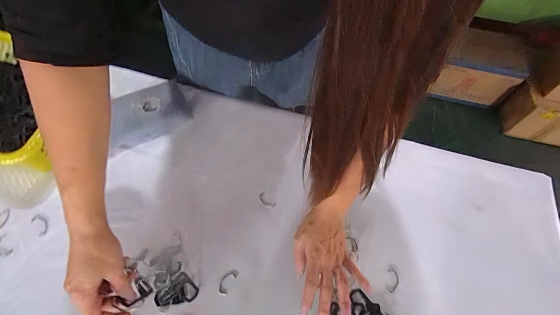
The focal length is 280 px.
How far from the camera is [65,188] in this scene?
307 mm

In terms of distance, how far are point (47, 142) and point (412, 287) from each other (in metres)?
0.515

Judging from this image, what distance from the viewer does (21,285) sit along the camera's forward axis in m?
0.416

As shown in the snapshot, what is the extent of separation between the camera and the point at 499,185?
1.750 feet

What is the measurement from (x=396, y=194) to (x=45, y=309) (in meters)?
0.576

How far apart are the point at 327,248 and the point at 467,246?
256 millimetres

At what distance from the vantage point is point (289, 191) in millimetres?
499

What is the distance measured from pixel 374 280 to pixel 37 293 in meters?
0.503

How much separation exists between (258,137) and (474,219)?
1.356 feet

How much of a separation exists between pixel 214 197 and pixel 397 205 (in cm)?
32.3

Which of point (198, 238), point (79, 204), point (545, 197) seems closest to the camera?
point (79, 204)

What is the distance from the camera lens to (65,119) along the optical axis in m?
0.307

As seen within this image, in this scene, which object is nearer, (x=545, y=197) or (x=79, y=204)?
(x=79, y=204)

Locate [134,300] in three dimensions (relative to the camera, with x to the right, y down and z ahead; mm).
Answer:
(-195, 191, 379)

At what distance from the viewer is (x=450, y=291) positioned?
1.414ft

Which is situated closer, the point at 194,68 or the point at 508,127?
the point at 194,68

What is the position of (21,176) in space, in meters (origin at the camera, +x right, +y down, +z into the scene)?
(-0.451, 0.033, 0.492)

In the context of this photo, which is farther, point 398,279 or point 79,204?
point 398,279

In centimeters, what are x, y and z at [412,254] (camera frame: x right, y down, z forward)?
(21.7, 15.8, 46.1)

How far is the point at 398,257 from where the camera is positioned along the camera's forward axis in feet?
1.501

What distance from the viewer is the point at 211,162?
526 millimetres

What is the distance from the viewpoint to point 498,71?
120.0 centimetres

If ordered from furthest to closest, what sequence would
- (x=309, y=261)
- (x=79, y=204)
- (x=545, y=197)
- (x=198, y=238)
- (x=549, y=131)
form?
(x=549, y=131)
(x=545, y=197)
(x=198, y=238)
(x=309, y=261)
(x=79, y=204)
